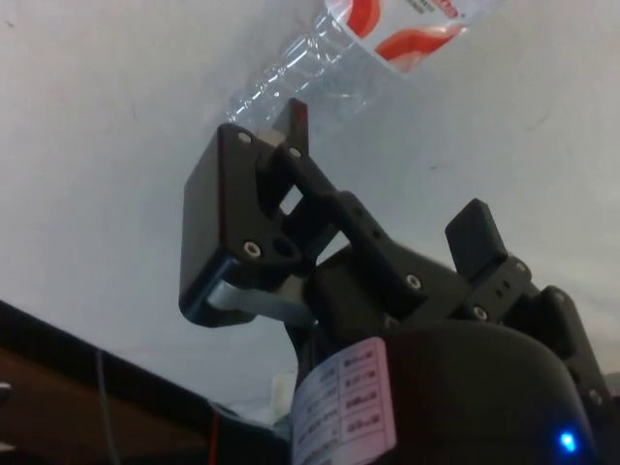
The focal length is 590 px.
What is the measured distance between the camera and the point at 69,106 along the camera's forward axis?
1.254 feet

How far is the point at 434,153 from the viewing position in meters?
0.414

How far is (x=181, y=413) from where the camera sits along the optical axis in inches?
43.14

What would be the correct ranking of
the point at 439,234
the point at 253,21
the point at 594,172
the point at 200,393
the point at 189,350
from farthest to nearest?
the point at 200,393 → the point at 189,350 → the point at 439,234 → the point at 594,172 → the point at 253,21

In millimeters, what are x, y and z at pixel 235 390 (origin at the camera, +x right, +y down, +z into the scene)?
(-104, 204, 815)

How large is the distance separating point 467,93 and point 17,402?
0.895 meters

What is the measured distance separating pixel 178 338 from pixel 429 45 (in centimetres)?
49.3

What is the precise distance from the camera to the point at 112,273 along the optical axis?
0.556 metres

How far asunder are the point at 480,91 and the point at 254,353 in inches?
17.45

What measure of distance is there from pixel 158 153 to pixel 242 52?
11.0cm

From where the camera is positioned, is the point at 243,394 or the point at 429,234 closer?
the point at 429,234

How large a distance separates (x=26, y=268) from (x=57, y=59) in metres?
0.263

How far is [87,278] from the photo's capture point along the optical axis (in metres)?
0.564

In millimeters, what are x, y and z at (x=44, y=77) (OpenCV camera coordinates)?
(-163, -102, 363)

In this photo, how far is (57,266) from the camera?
0.547 meters

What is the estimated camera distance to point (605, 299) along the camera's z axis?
1.905 ft

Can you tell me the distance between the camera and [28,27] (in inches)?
13.13

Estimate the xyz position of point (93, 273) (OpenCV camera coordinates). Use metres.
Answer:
(-0.205, 0.029, 0.557)

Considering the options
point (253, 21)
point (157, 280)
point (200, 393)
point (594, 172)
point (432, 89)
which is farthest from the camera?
point (200, 393)

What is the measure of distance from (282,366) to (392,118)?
0.437 m

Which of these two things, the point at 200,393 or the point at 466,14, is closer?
the point at 466,14

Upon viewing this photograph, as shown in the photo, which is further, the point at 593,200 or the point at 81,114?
the point at 593,200

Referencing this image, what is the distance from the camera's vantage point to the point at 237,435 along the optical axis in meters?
1.127
